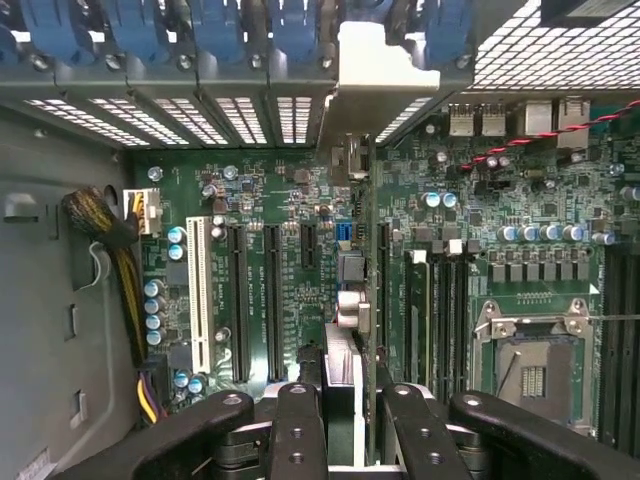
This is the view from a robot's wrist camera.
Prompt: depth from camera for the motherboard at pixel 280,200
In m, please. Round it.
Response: 0.23 m

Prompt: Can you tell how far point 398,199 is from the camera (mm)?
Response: 229 mm

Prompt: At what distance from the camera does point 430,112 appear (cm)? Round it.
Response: 15 cm

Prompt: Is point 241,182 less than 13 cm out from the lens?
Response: no

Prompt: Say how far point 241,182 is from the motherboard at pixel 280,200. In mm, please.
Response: 24 mm

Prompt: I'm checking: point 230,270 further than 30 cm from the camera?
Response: no

